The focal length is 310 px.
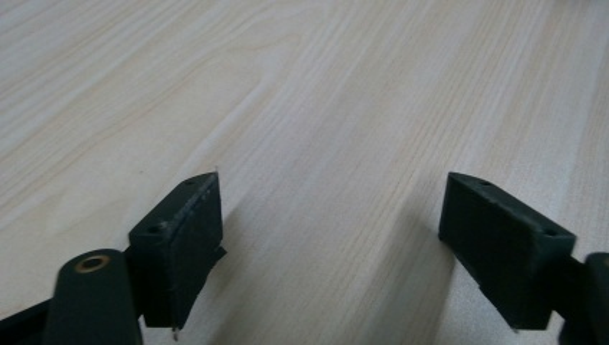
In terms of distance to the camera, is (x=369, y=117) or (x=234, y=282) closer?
(x=234, y=282)

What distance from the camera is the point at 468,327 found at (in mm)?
92

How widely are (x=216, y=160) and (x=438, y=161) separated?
8.4cm

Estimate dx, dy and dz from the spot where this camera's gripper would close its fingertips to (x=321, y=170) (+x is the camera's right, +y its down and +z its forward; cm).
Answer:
(-0.4, -0.8, 0.2)

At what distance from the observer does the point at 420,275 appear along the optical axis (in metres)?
0.099

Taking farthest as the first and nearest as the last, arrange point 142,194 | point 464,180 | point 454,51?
1. point 454,51
2. point 142,194
3. point 464,180

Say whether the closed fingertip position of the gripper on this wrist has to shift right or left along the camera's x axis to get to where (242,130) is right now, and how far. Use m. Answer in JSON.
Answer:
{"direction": "left", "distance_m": 0.035}

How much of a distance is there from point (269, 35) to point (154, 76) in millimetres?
56

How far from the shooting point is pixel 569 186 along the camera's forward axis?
0.112m

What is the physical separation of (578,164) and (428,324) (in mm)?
84

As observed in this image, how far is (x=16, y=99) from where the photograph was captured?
0.133 metres

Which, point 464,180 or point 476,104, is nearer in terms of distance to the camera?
point 464,180

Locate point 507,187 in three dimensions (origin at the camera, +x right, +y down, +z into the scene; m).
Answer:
(0.073, 0.005, 0.112)

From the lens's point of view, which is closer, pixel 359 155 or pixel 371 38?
pixel 359 155

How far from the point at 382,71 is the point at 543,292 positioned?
103 millimetres

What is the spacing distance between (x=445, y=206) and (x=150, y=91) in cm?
12.4

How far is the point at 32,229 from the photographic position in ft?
0.349

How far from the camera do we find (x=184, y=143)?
0.122 m

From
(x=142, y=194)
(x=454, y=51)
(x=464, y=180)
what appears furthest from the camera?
(x=454, y=51)

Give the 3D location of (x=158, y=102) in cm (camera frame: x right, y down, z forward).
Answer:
(-6.2, -3.0, 13.1)

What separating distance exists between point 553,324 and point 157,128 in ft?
0.470

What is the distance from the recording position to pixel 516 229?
0.215 feet

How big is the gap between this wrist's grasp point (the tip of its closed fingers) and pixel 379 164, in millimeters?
22

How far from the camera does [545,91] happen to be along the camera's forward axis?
132mm

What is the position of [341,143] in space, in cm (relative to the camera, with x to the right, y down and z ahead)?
(1.4, -1.2, 12.1)

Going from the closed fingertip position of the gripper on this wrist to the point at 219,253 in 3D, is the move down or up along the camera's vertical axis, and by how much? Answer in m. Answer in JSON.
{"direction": "down", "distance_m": 0.019}

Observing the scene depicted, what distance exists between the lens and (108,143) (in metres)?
0.122
